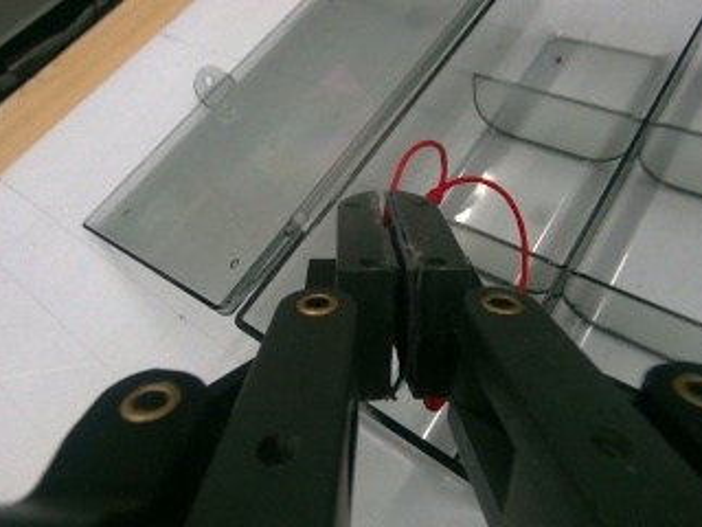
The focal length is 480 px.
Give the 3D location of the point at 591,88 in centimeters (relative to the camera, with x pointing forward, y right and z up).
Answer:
(18.3, 9.4, 6.8)

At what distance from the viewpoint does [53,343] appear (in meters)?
0.186

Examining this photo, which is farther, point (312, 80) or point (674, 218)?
point (312, 80)

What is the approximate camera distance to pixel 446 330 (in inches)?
3.31

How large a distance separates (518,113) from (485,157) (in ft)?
0.071

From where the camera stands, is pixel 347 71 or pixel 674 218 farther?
pixel 347 71

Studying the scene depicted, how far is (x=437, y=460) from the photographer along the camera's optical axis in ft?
0.424

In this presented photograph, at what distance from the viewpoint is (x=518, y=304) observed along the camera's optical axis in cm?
7.7

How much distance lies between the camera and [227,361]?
0.165 meters

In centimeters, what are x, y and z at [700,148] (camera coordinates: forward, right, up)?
(14.4, 10.8, 3.6)

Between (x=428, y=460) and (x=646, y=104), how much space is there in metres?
0.148

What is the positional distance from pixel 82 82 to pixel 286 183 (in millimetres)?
189

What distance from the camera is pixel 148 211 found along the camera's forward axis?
0.207m

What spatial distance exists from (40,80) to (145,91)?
120 mm

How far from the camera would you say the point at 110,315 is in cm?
18.6

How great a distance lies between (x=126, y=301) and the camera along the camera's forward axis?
187mm

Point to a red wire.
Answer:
[523, 240]
